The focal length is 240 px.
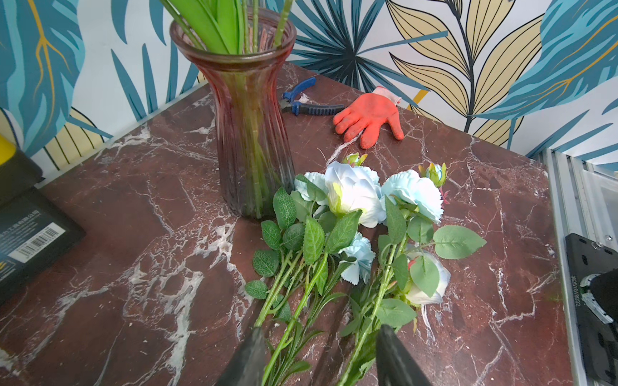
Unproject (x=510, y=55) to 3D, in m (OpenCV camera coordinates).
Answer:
(0.375, -0.240, 0.434)

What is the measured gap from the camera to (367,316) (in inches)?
10.10

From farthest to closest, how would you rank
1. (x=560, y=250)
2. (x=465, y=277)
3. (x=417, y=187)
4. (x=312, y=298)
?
(x=560, y=250) → (x=465, y=277) → (x=312, y=298) → (x=417, y=187)

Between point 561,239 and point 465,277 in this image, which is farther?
point 561,239

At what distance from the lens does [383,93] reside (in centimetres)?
56.3

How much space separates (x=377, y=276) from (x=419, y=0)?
48.5 centimetres

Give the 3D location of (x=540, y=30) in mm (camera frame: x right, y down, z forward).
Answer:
(393, -259, 394)

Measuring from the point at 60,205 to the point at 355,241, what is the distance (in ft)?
1.313

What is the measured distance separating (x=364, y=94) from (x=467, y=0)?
0.227 m

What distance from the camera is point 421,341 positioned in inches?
10.77

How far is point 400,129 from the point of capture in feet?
1.580

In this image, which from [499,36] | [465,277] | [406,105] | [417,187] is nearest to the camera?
[417,187]

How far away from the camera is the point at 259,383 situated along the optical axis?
0.086m

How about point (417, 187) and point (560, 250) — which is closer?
point (417, 187)

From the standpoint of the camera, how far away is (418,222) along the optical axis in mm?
277

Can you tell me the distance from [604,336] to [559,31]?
1.423ft

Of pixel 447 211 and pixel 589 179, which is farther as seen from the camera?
pixel 589 179

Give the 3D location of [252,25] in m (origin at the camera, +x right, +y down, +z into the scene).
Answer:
(-0.050, -0.141, 0.222)

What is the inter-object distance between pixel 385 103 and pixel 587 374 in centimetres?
49.1

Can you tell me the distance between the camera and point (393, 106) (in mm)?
526

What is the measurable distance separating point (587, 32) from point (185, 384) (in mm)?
718

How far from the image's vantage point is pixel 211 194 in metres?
0.373

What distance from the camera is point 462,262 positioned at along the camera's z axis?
0.334m
